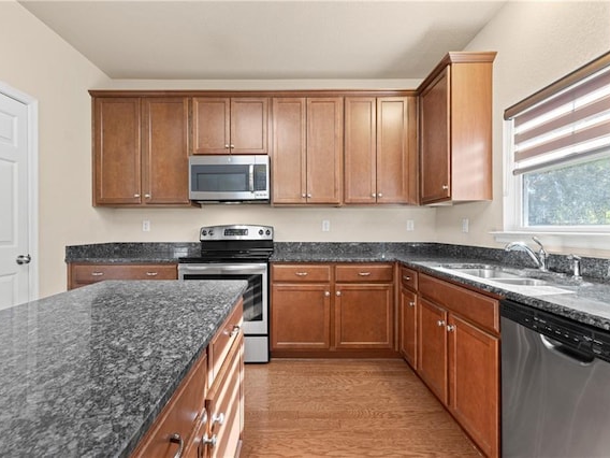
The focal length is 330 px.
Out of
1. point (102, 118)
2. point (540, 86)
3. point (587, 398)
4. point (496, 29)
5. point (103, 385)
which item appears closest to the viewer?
point (103, 385)

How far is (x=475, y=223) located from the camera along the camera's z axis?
2750 millimetres

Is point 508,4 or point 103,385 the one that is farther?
point 508,4

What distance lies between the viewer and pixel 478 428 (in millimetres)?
1679

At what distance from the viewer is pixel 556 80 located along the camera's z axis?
6.38ft

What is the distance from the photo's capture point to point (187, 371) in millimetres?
680

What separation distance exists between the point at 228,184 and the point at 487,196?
219cm

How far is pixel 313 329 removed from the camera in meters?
2.90

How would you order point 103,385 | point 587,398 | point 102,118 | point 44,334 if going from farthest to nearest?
1. point 102,118
2. point 587,398
3. point 44,334
4. point 103,385

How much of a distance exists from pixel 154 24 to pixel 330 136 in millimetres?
1705

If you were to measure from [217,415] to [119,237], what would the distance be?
2.91 meters

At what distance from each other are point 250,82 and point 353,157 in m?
1.37

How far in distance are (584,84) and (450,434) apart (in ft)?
6.75

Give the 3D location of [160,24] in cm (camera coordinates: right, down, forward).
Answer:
(-112, -159, 251)

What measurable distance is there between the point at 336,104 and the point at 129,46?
191 centimetres

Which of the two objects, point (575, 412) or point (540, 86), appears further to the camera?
point (540, 86)

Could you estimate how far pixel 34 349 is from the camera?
741 millimetres

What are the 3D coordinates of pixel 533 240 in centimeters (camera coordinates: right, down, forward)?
(140, 7, 206)

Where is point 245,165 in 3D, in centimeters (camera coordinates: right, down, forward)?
(-57, -60, 308)

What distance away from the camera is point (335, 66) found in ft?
10.4

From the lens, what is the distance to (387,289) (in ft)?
9.61

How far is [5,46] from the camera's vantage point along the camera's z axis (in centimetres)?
216

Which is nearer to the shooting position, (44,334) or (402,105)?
(44,334)
